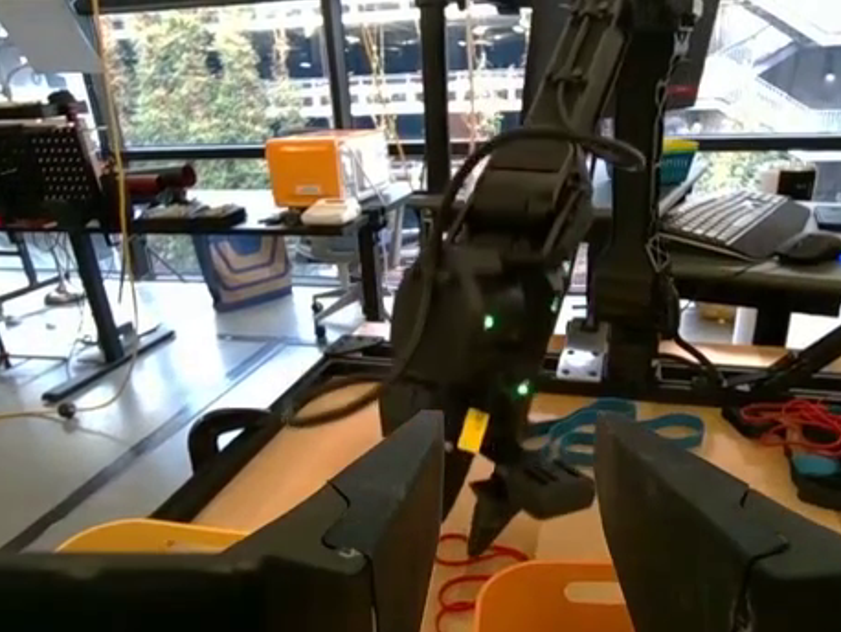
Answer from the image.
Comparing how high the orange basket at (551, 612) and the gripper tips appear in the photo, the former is lower.
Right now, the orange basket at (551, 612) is 26.6cm from the gripper tips.
